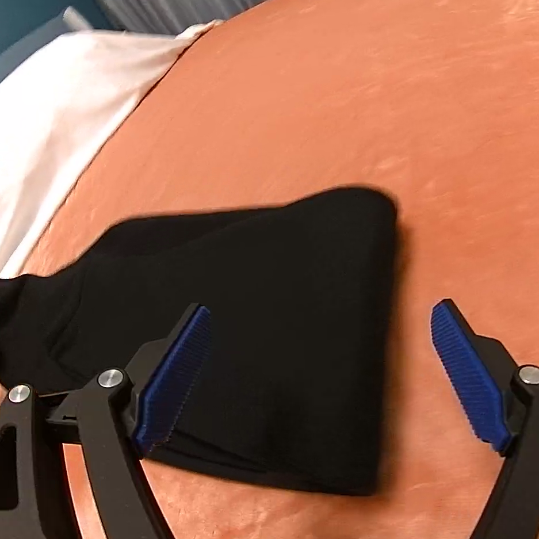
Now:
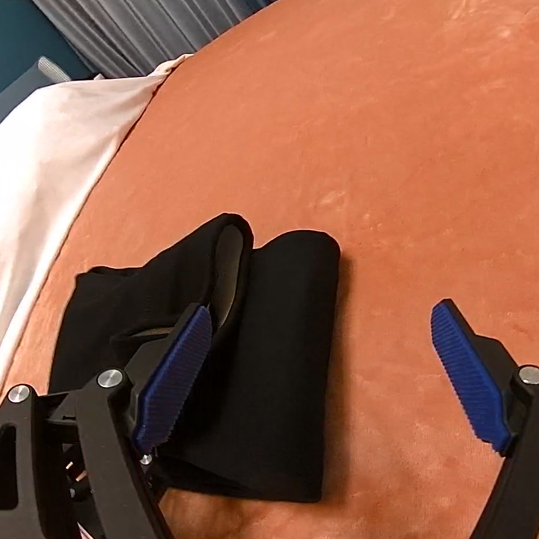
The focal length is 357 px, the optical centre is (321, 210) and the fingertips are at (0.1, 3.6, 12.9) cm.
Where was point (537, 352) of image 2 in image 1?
out of view
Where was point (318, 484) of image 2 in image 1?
[372, 473]
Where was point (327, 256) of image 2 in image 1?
[388, 221]
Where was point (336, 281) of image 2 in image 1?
[395, 248]
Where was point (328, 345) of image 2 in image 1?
[386, 316]
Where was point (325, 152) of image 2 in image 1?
[381, 117]
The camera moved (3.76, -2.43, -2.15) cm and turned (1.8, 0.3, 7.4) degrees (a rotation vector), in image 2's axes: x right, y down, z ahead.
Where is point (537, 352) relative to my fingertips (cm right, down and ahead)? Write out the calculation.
In image 1: out of view, so can't triangulate
Estimated depth ≈ 13.6 cm
Right of the camera ≈ 10.2 cm
Down from the camera ≈ 6.7 cm
From the fingertips = (right, down, depth) - fingertips = (10.2, 6.7, 13.6) - (0.1, 3.6, 12.9) = (10.1, 3.1, 0.7) cm
Would closing now pinch that exact spot? no
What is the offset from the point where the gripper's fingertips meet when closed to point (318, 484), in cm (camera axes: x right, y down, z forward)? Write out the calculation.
In image 1: (372, 473)
Lens distortion: too large to triangulate
Estimated depth ≈ 13.3 cm
Right of the camera ≈ -0.2 cm
Down from the camera ≈ 13.0 cm
From the fingertips = (right, down, depth) - fingertips = (-0.2, 13.0, 13.3) - (0.1, 3.6, 12.9) = (-0.3, 9.4, 0.4) cm
Would closing now pinch that exact spot? no
